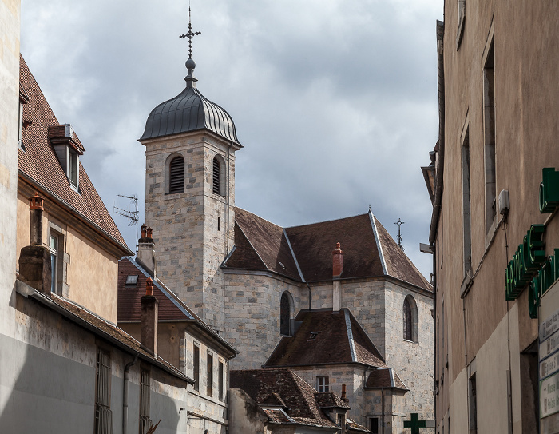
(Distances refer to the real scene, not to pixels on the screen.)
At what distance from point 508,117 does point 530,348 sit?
6.80ft

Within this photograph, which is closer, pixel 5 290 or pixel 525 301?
pixel 525 301

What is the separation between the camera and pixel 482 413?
10266mm

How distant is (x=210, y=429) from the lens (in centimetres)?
3070

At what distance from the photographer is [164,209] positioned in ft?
173

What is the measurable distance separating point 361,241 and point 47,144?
39370 mm

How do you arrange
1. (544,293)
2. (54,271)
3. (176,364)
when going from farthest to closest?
(176,364) → (54,271) → (544,293)

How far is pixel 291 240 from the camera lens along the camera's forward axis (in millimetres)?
61281

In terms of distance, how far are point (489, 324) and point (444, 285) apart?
9451 mm

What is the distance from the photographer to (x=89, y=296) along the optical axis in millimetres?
22156

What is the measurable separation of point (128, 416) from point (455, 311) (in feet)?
27.0

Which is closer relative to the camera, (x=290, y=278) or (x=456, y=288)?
(x=456, y=288)

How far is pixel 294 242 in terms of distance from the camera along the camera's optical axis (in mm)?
61031

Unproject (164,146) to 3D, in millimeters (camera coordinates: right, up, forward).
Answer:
(-6460, 3934, 53625)

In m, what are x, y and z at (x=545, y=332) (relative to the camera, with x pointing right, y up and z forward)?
(1.72, -0.75, 6.19)

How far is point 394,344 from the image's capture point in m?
54.7

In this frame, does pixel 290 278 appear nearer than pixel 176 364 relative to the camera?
No

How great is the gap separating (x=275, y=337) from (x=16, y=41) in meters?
41.1

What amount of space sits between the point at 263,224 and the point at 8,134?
150 feet

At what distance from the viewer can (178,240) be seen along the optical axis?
5206 cm

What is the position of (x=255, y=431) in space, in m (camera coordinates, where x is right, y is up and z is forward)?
(-0.84, -7.41, 33.19)

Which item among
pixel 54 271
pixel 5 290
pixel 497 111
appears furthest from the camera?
pixel 54 271

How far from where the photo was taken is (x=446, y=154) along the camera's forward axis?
16484 millimetres
